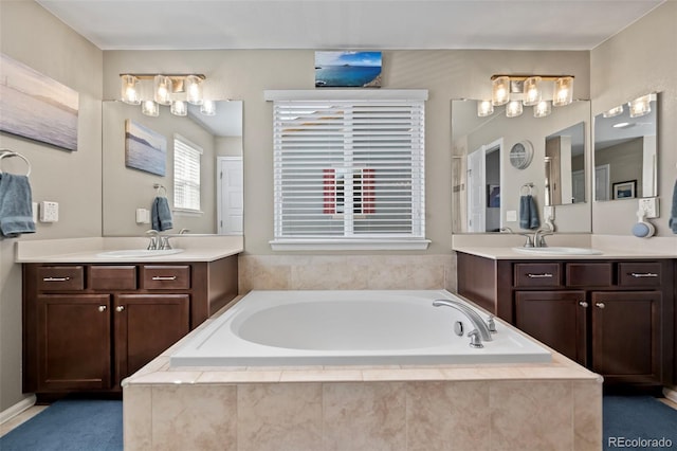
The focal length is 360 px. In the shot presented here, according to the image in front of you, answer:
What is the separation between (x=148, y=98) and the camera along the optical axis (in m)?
2.70

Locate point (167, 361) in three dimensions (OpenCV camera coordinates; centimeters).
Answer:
(-67, 53, 141)

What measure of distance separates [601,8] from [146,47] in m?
3.11

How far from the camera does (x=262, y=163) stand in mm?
2707

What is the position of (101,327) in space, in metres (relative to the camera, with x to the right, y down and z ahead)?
(-1.38, 0.59, 2.08)

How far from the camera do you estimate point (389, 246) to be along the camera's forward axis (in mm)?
2701

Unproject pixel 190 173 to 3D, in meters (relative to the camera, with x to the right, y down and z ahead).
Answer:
(-1.11, -0.39, 2.70)

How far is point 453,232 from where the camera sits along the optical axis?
2719 mm

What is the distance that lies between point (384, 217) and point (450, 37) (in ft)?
4.47

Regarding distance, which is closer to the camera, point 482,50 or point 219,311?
point 219,311

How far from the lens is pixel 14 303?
2016 millimetres

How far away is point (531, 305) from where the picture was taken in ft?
6.89

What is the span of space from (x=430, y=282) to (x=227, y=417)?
1.83 m

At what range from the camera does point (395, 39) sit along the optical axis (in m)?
2.56

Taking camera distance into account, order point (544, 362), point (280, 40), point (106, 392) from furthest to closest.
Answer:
point (280, 40) > point (106, 392) > point (544, 362)

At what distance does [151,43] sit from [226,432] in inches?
105

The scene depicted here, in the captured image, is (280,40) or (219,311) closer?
(219,311)

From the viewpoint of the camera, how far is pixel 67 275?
81.0 inches

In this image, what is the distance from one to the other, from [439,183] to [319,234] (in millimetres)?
984

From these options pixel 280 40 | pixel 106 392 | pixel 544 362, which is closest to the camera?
pixel 544 362

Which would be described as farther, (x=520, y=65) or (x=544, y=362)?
(x=520, y=65)

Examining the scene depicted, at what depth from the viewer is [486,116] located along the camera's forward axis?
2717 millimetres

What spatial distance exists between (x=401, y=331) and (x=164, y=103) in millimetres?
2360
